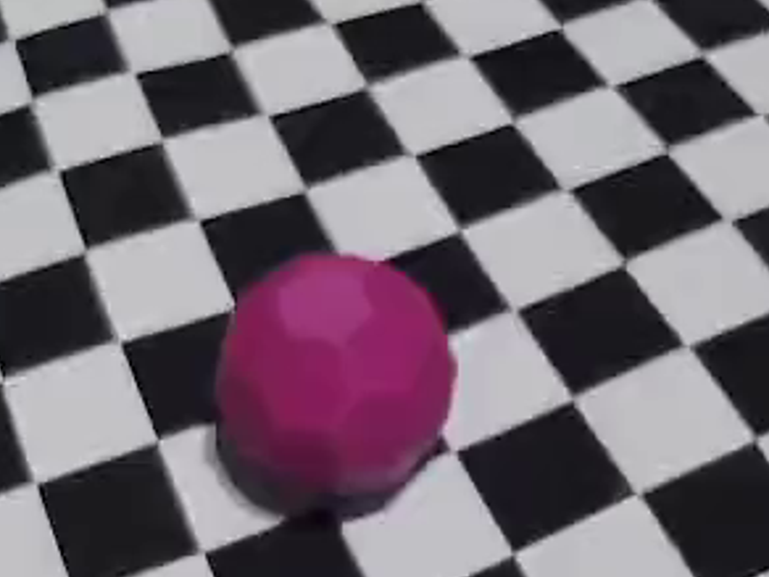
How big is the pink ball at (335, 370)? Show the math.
Real size ≈ 3.2 cm
Edge pixels: (318, 495), (351, 260)
Apparent size = √((351 − 318)² + (495 − 260)²) = 237 px
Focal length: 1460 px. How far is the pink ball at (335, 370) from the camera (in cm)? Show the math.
Depth = focal length × real size ÷ apparent size = 1460 × 3.2 ÷ 237 = 19.7 cm
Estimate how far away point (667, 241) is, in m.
0.24
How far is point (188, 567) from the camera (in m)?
0.20
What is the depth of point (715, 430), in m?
0.21
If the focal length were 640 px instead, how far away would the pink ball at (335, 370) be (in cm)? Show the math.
Depth = focal length × real size ÷ apparent size = 640 × 3.2 ÷ 237 = 8.6 cm
